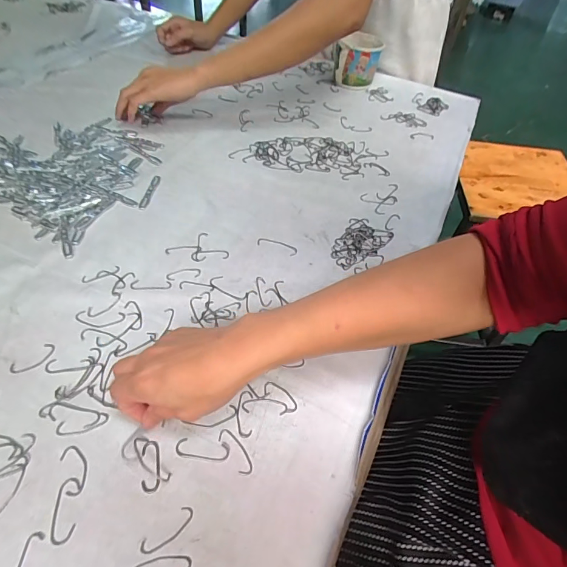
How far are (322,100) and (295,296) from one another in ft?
1.558

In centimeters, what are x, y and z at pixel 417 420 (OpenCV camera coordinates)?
(16.6, 16.9, 47.1)

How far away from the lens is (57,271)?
0.426 meters

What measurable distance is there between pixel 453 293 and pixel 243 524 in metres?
0.229

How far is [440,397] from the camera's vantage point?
48.2 centimetres

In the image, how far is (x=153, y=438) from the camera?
31.9 centimetres

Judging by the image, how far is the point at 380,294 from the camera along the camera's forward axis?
282 millimetres

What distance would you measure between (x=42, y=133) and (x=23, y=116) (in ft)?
0.200

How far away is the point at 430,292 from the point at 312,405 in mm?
147

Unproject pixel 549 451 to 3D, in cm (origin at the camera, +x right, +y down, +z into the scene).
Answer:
(18.8, 11.8, 26.9)

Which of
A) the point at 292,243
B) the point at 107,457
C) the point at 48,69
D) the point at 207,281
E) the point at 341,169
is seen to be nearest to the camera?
the point at 107,457

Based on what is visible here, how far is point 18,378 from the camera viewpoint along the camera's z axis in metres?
0.346

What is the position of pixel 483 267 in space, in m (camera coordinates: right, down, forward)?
(0.144, -0.012, 0.275)

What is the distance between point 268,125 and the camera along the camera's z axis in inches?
25.90

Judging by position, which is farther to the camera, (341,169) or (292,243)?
(341,169)

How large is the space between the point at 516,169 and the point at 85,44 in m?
1.026

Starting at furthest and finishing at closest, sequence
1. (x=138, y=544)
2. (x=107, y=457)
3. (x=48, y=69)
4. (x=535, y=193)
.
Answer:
(x=535, y=193) > (x=48, y=69) > (x=107, y=457) > (x=138, y=544)

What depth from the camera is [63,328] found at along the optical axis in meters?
0.381

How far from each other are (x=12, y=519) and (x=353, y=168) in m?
0.562

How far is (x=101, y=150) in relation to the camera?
1.848ft

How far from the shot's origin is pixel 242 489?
0.298 metres

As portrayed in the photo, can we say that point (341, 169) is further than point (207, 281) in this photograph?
Yes

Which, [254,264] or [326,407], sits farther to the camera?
[254,264]
